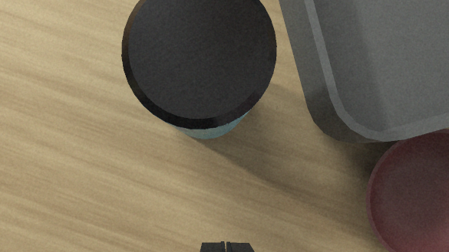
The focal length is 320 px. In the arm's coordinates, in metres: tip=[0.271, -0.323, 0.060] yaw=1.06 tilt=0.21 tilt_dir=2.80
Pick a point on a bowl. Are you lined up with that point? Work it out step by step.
Bowl: at (413, 200)
Spot straight below the gripper: (219, 201)
Offset right in the picture ~ 0.149 m
Offset up in the picture ~ 0.003 m
Picture right, in the arm's axes = (cos(yaw), sin(yaw)) = (cos(1.06), sin(1.06)) = (0.489, 0.872)
Picture up, in the arm's axes = (-sin(yaw), cos(yaw)) = (-0.872, 0.489)
Move = offset right * picture right + offset up * picture up = 0.149 * (0.489, 0.872) + 0.003 * (-0.872, 0.489) = (0.070, 0.131) m
Goal = tip + move = (0.271, -0.323) + (0.070, 0.131) = (0.341, -0.192) m
Length of the move = sqrt(0.070**2 + 0.131**2) = 0.149 m
Lined up (within 0.02 m)? 0.149 >= 0.02, so no
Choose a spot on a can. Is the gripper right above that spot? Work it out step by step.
Can: at (199, 54)
Spot straight below the gripper: (219, 201)
Offset right in the picture ~ -0.011 m
Offset up in the picture ~ 0.080 m
Picture right, in the arm's axes = (cos(yaw), sin(yaw)) = (cos(1.06), sin(1.06)) = (0.489, 0.872)
Picture up, in the arm's axes = (-sin(yaw), cos(yaw)) = (-0.872, 0.489)
Move = offset right * picture right + offset up * picture up = -0.011 * (0.489, 0.872) + 0.080 * (-0.872, 0.489) = (-0.075, 0.030) m
Goal = tip + move = (0.271, -0.323) + (-0.075, 0.030) = (0.196, -0.293) m
Length of the move = sqrt((-0.075)**2 + 0.030**2) = 0.081 m
Lined up (within 0.02 m)? 0.081 >= 0.02, so no
